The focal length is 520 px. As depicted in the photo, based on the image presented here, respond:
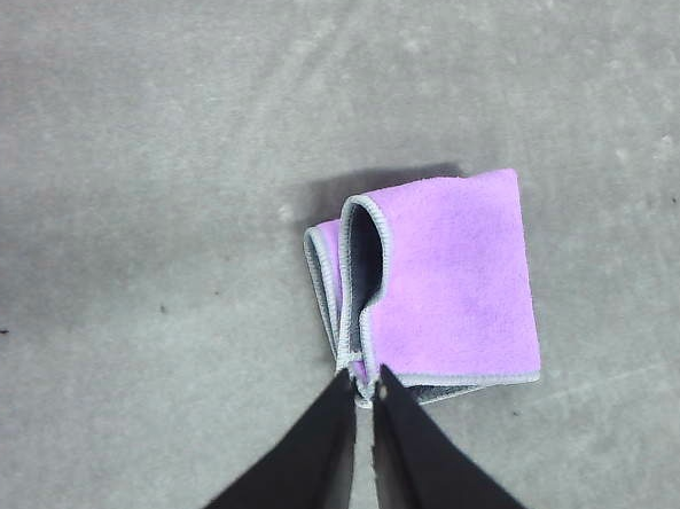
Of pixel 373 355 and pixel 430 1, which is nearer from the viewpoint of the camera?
pixel 373 355

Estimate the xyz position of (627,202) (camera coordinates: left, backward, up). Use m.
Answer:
(-0.211, -0.375, 0.038)

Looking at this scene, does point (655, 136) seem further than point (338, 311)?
Yes

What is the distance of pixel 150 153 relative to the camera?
29.9 cm

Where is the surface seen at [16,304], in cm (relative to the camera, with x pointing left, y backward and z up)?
(16.1, -26.9, -2.5)

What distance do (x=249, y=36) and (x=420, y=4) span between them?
0.123 metres

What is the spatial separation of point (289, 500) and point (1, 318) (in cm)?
25.0

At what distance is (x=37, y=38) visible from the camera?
295 mm

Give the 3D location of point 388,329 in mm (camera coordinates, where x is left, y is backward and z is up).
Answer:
(-28, -298, -43)

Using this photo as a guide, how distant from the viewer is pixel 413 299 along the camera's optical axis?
1.003 feet

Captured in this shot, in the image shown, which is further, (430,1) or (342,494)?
(430,1)

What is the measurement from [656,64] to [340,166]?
28.3cm

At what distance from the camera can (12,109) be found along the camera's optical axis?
0.935 feet

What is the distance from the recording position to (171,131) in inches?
11.97

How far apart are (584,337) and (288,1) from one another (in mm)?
294

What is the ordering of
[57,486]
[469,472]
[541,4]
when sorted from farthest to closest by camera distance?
[541,4] → [57,486] → [469,472]

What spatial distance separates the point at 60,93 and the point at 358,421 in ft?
0.883

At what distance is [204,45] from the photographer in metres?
0.318

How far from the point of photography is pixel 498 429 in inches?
12.62

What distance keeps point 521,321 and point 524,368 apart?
2.9 centimetres

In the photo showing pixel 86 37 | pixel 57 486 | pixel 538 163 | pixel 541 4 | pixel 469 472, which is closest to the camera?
pixel 469 472

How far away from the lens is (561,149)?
0.368 meters

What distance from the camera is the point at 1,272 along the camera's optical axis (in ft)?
0.886
